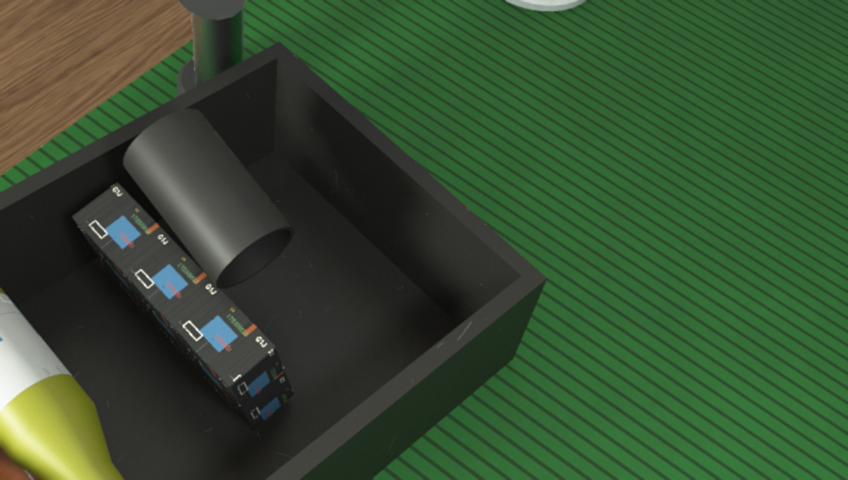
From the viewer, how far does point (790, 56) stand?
1128mm

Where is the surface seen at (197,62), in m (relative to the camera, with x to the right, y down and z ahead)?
(-0.196, -0.153, 0.914)

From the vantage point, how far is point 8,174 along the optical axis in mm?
899

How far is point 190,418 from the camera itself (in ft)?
2.592

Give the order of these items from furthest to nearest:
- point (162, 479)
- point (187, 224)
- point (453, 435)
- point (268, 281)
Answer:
point (268, 281)
point (453, 435)
point (162, 479)
point (187, 224)

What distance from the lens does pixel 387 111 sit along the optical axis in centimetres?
100.2

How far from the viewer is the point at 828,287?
951 mm

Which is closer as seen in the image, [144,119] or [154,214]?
[144,119]

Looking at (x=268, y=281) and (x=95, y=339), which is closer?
(x=95, y=339)

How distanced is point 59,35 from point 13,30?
0.266ft

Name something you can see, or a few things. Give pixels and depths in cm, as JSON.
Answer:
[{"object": "box", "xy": [186, 305], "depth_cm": 73.0}]

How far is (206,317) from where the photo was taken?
2.379ft

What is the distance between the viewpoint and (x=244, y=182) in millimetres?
725

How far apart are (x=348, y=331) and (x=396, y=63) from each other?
1.025ft

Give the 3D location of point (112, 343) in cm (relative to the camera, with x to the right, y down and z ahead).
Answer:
(-24.1, 8.0, 81.7)

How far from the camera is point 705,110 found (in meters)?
1.062

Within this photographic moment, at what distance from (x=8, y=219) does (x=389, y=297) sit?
30.2 cm

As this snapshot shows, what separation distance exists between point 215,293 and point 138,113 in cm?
29.4
